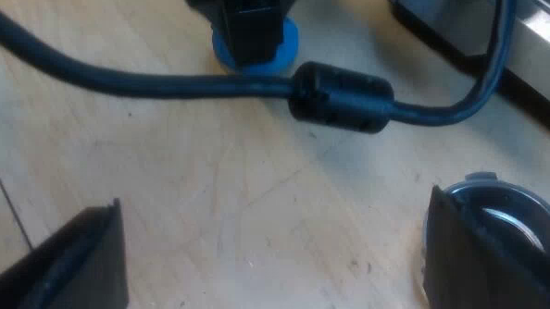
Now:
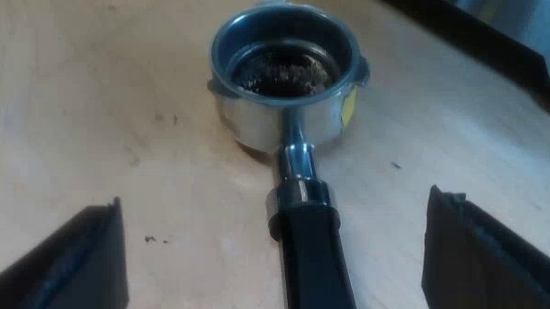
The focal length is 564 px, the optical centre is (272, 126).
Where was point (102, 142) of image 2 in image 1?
[302, 281]
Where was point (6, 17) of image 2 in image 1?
[219, 134]
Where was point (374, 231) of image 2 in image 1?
out of view
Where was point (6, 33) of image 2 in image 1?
[219, 152]
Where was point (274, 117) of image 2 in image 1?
hidden
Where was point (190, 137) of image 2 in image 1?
[382, 289]
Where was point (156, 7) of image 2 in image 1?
[351, 138]
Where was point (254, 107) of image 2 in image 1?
hidden
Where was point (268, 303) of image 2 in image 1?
out of view
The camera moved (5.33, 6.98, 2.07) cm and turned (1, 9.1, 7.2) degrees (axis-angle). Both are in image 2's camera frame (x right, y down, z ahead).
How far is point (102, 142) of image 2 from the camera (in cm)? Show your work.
In image 1: (302, 281)
Lens distortion: small
With the camera's turn undone = (302, 281) rotated by (-1, -9.1, -7.2) degrees = (232, 292)
Shift in y = 292 - 142 = 150 px
Pixels from centre = 292 - 126 = 166 px
Depth = (focal length · move down - pixels from centre · move ahead) / shift = (564 · 6.98 - 166 · 2.07) / 150 = (3936.72 - 343.62) / 150 = 3593.1 / 150 = 24.0 cm
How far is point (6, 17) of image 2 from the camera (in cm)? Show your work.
In image 1: (219, 134)
Lens distortion: small
With the camera's turn undone = (219, 134) rotated by (-1, -9.1, -7.2) degrees = (129, 157)
Shift in y = 157 - 17 = 140 px
Pixels from centre = 157 - 126 = 31 px
Depth = (focal length · move down - pixels from centre · move ahead) / shift = (564 · 6.98 - 31 · 2.07) / 140 = (3936.72 - 64.17) / 140 = 3872.55 / 140 = 27.7 cm
